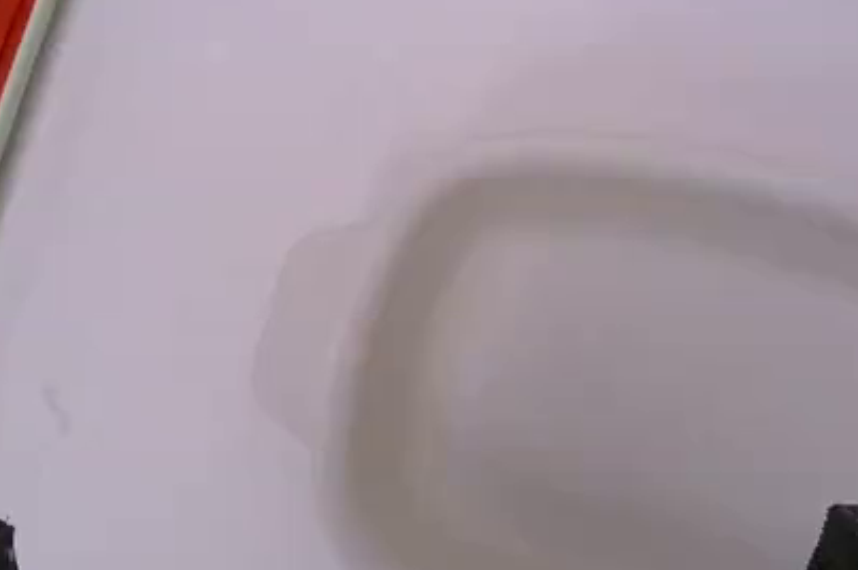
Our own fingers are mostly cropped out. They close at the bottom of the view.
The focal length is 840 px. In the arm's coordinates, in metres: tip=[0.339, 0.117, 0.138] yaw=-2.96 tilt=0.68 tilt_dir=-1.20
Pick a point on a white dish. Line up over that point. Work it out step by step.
White dish: pixel (690, 396)
Spot straight below the gripper: (507, 484)
Offset right in the picture ≈ 0.057 m
Offset up in the picture ≈ 0.026 m
Picture right, in the arm's axes = (cos(yaw), sin(yaw)) = (cos(-2.96), sin(-2.96)) = (-0.984, -0.181)
Picture up, in the arm's axes = (-sin(yaw), cos(yaw)) = (0.181, -0.984)
Move = offset right × picture right + offset up × picture up = 0.057 × (-0.984, -0.181) + 0.026 × (0.181, -0.984) = (-0.051, -0.036) m
Target = tip + move = (0.339, 0.117) + (-0.051, -0.036) = (0.288, 0.081) m
Length of the move = √((-0.051)² + (-0.036)²) = 0.062 m
Lined up already (within 0.02 m)? 0.062 ≥ 0.02, so no
